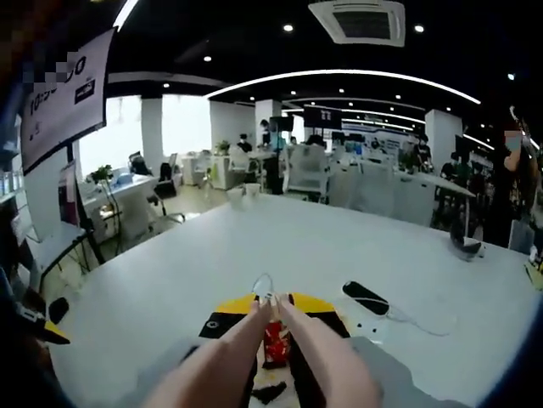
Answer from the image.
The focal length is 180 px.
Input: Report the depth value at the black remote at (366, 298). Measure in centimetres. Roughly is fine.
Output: Estimated at 31cm.
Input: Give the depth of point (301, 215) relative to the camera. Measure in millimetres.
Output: 750mm or so.
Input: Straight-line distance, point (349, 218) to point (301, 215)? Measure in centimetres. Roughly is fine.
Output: Around 21cm.
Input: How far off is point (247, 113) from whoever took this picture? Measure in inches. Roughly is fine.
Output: Close to 234in.
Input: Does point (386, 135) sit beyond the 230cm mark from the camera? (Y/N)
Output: Y
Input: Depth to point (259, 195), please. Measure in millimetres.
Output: It's 989mm away.
